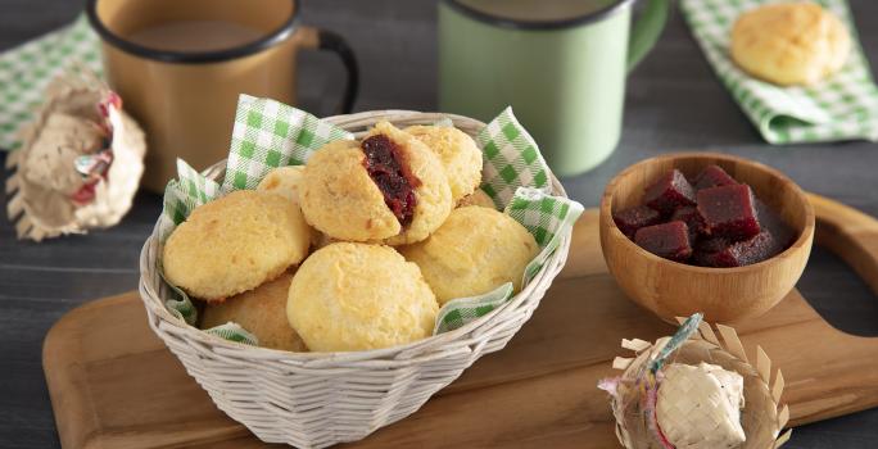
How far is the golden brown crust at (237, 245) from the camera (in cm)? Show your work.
Opposite edges: (164, 276), (302, 212)
Actual span ~ 5.5 cm
Apparent span = sqrt((302 - 164)**2 + (276 - 212)**2) = 152 px
Focal length ~ 2000 px
Depth = focal length * actual span / apparent span = 2000 * 5.5 / 152 = 72.4 cm
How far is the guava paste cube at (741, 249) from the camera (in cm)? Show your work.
Opposite edges: (694, 258), (777, 244)
Actual span ~ 3.2 cm
Apparent span = sqrt((777 - 694)**2 + (258 - 244)**2) = 84 px
Depth = focal length * actual span / apparent span = 2000 * 3.2 / 84 = 76.2 cm
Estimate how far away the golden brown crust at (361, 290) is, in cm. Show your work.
Opposite edges: (286, 303), (438, 303)
Actual span ~ 5.4 cm
Apparent span = 438 - 286 = 152 px
Depth = focal length * actual span / apparent span = 2000 * 5.4 / 152 = 71.1 cm
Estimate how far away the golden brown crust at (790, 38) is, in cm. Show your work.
Opposite edges: (728, 44), (853, 44)
Actual span ~ 5.9 cm
Apparent span = 853 - 728 = 125 px
Depth = focal length * actual span / apparent span = 2000 * 5.9 / 125 = 94.4 cm
